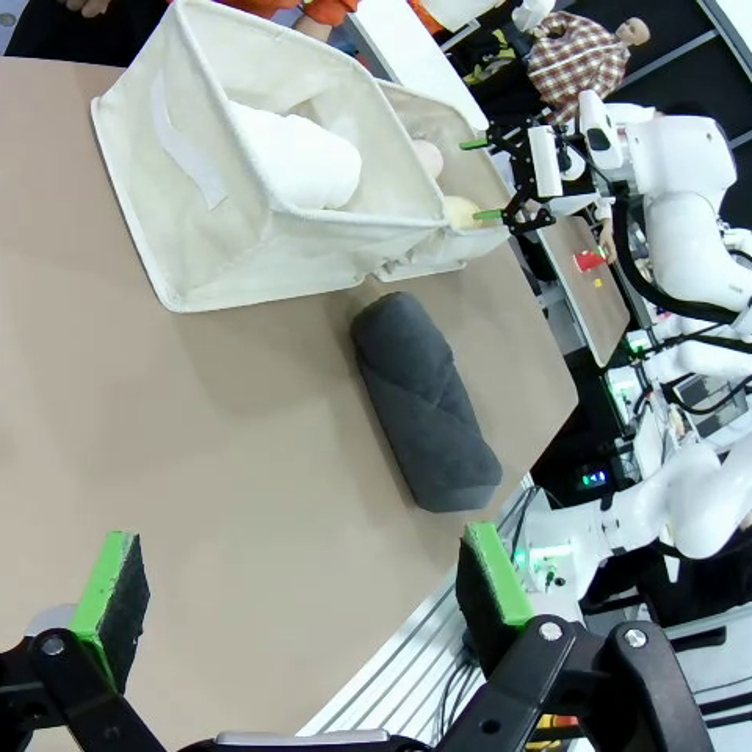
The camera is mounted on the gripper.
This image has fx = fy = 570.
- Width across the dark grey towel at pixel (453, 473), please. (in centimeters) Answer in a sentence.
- The physical width of the dark grey towel at pixel (453, 473) comes out to 8.9 centimeters.
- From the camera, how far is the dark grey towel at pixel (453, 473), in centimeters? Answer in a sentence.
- From where the picture was taken, the dark grey towel at pixel (453, 473) is about 50.2 centimeters away.
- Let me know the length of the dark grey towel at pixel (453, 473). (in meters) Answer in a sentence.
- The longest side of the dark grey towel at pixel (453, 473) is approximately 0.211 meters.
